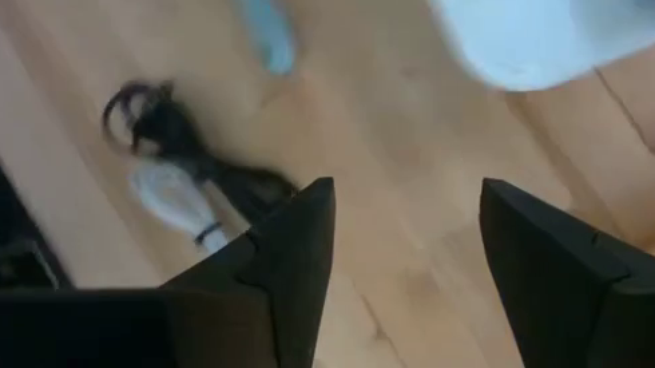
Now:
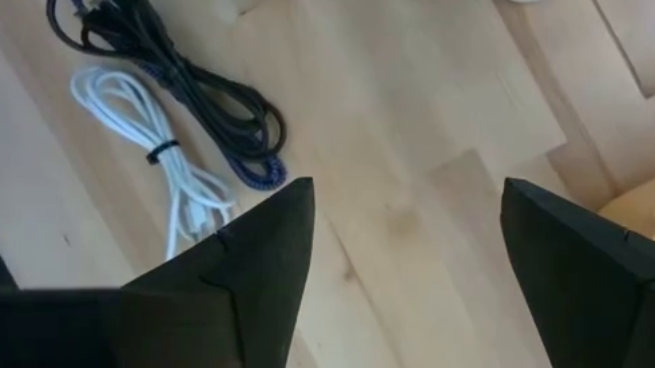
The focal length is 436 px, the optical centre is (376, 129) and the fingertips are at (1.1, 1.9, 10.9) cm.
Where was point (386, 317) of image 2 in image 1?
out of view
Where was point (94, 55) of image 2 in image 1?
[147, 159]
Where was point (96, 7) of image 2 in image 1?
[143, 115]
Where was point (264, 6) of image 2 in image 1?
[282, 94]
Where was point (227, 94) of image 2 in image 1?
[255, 182]
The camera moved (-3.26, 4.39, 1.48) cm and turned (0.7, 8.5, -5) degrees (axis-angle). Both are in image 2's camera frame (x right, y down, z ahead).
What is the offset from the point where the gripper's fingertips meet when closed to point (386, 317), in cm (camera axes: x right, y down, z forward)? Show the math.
In image 1: out of view, so can't triangulate
Depth: about 24.1 cm
Right of the camera = (x - centre x) * depth / focal length = (386 - 376) * 24.1 / 436 = 0.6 cm
Down from the camera = (y - centre y) * depth / focal length = (317 - 129) * 24.1 / 436 = 10.4 cm
Offset = (right, down, depth) - fingertips = (0.6, 10.4, 24.1) - (1.1, 1.9, 10.9) = (-0.5, 8.5, 13.2) cm
Would closing now pinch that exact spot? no
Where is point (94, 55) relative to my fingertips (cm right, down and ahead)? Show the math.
In image 1: (147, 159)
Lens distortion: small
Corrected for the turn = (147, 159) rotated by (-0.7, -8.5, 5) degrees = (54, 142)
Parallax in y = 142 - 55 = 87 px
Pixels from centre = 142 - 129 = 13 px
Depth = (focal length * move down - pixels from centre * move ahead) / parallax = (436 * 4.39 - 13 * 1.48) / 87 = (1914.04 - 19.24) / 87 = 1894.8 / 87 = 21.8 cm
Right of the camera: about -14.3 cm
Down from the camera: about -3.7 cm
Offset = (right, down, depth) - fingertips = (-14.3, -3.7, 21.8) - (1.1, 1.9, 10.9) = (-15.4, -5.6, 10.9) cm
Would closing now pinch that exact spot? no
